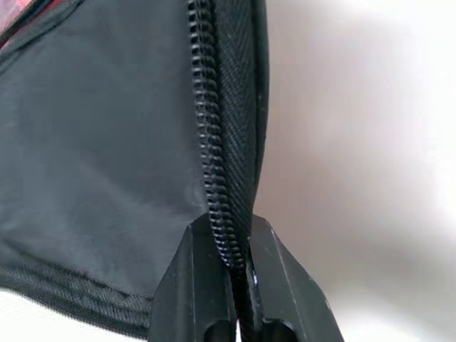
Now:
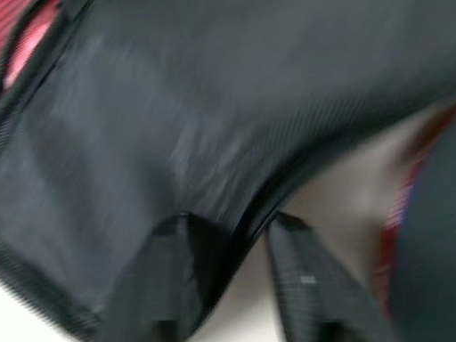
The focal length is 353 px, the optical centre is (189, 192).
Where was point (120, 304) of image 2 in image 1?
on the gripper
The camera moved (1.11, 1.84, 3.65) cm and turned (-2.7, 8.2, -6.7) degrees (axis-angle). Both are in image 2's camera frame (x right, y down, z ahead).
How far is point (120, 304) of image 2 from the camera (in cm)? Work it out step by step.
Same point in image 1: it moves with the camera, so can't triangulate
Depth ≈ 6.5 cm
